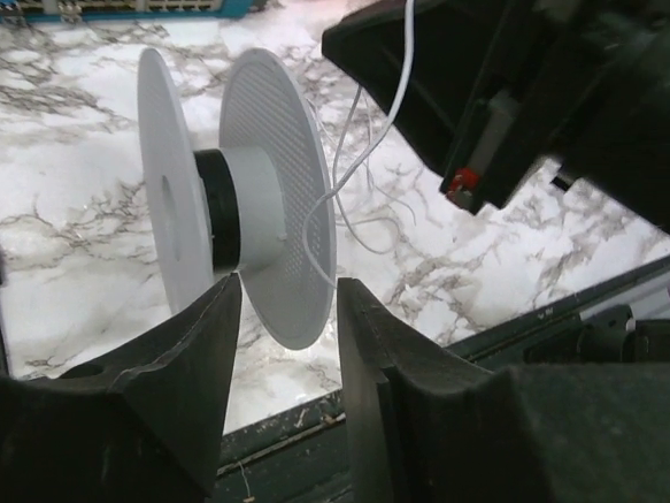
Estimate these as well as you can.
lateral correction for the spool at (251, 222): Left.
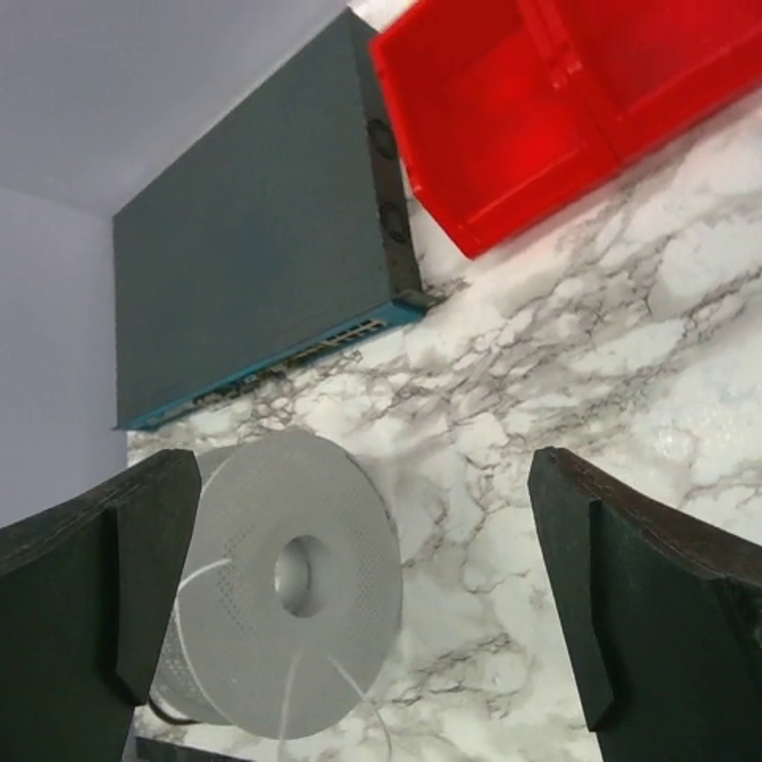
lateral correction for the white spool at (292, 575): Left.
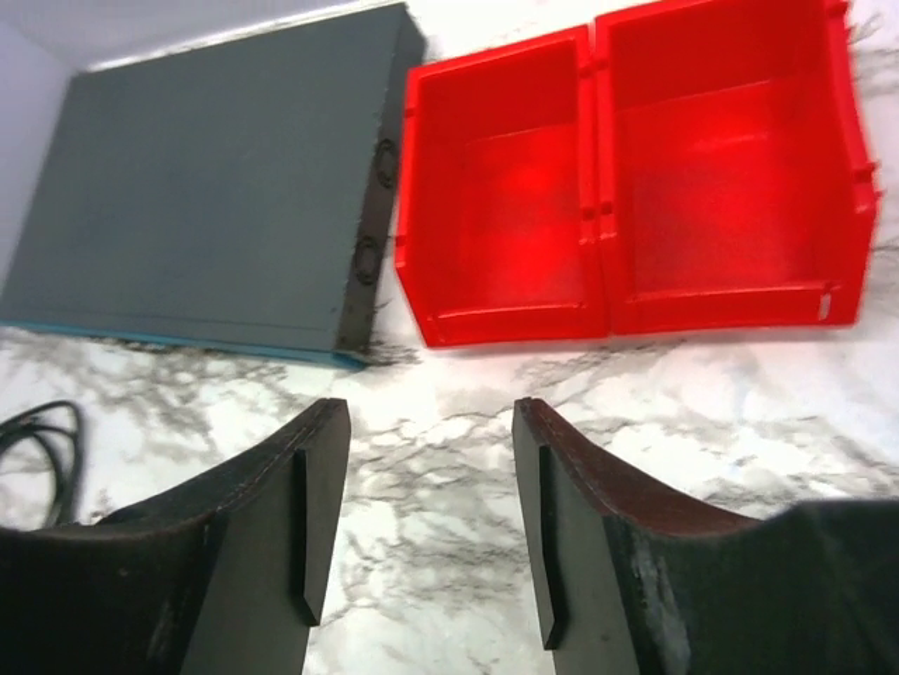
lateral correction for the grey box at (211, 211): Left.
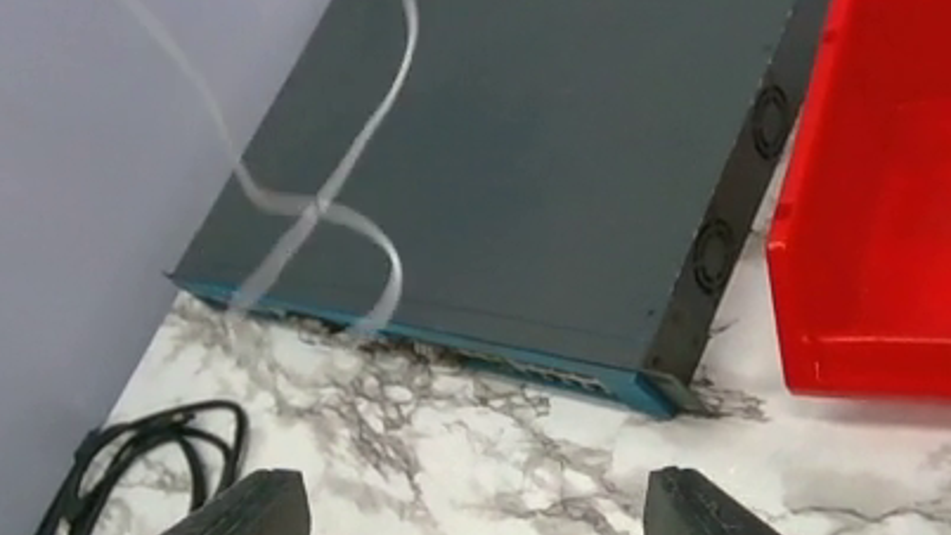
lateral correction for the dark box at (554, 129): Right.
